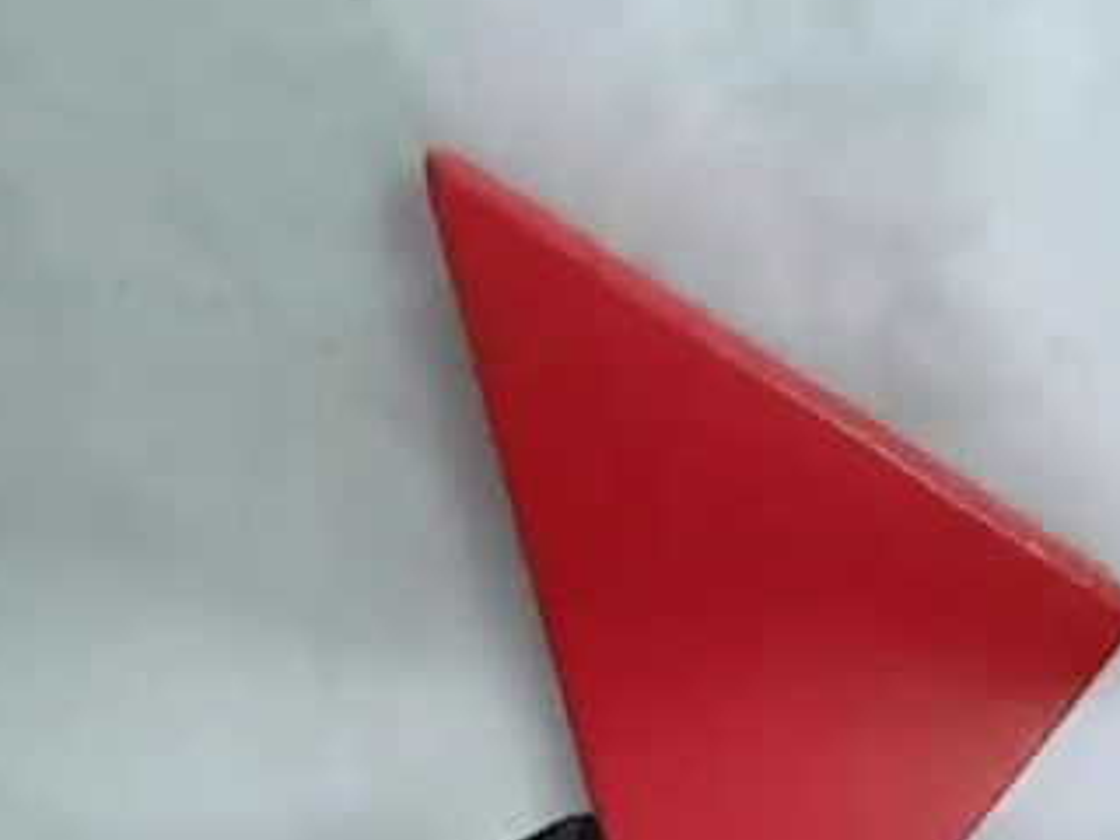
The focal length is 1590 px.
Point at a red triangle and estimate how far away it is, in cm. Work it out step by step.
Position in the image: (757, 645)
Edges: (554, 661), (1040, 529)
Span in the image = √((1040 − 554)² + (661 − 529)²) = 504 px
Actual span ≈ 4.2 cm
Distance from the camera = focal length × actual span / span in the image = 1590 × 4.2 / 504 = 13.2 cm
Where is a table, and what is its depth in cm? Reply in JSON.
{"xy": [57, 680], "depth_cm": 14.4}
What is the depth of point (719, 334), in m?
0.127
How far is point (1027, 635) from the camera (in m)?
0.133
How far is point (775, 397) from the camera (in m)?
0.127
